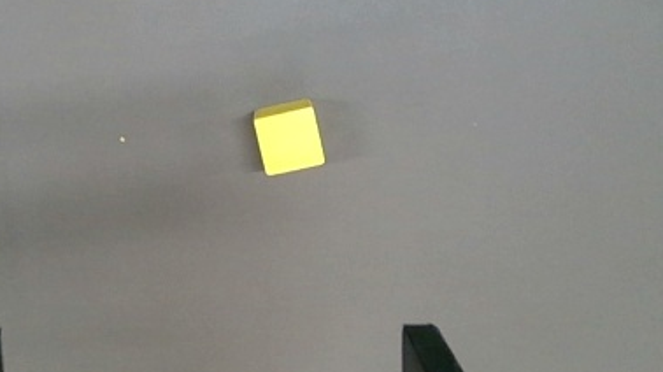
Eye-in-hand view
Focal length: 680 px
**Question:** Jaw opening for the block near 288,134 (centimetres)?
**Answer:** 4.9 centimetres.

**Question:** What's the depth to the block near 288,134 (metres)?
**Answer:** 0.558 metres.

